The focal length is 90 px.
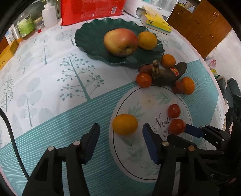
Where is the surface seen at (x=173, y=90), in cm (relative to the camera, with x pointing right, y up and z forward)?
(12.1, 2.7, 18.5)

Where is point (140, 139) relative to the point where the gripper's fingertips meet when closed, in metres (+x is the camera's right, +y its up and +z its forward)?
(0.034, -0.027, 0.012)

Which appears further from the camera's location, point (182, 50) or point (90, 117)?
point (182, 50)

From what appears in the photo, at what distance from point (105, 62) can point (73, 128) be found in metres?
0.139

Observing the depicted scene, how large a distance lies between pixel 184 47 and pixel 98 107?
479mm

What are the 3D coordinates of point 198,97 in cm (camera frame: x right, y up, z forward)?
(24.9, 1.5, 21.5)

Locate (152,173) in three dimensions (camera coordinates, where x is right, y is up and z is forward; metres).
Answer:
(0.059, -0.130, 0.124)

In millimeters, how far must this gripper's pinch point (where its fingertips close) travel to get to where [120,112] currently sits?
27

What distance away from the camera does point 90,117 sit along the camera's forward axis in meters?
0.139

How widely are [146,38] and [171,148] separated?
0.225 m

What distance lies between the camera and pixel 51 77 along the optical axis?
0.472 feet

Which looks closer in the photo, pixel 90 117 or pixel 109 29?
pixel 90 117

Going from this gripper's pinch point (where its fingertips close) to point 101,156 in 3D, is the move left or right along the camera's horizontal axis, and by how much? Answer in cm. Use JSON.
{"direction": "left", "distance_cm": 2.7}

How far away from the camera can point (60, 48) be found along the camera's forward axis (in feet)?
0.563

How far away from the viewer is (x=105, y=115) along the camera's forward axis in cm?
14.5

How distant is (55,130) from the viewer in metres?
0.119

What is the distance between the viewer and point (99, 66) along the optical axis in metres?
0.173

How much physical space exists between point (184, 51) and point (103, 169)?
19.80 inches

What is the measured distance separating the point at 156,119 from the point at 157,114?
0.44 inches

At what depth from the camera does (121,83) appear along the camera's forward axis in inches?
6.65

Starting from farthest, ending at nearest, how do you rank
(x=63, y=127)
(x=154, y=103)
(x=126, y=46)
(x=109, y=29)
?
(x=109, y=29)
(x=154, y=103)
(x=126, y=46)
(x=63, y=127)

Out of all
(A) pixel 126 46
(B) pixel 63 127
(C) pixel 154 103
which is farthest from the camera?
(C) pixel 154 103

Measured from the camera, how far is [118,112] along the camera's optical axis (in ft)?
0.493

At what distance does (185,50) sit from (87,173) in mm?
540

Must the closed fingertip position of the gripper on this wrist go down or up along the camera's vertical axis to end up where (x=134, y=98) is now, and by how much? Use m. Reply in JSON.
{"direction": "up", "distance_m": 0.042}

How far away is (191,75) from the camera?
0.242 metres

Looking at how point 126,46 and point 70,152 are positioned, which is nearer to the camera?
point 70,152
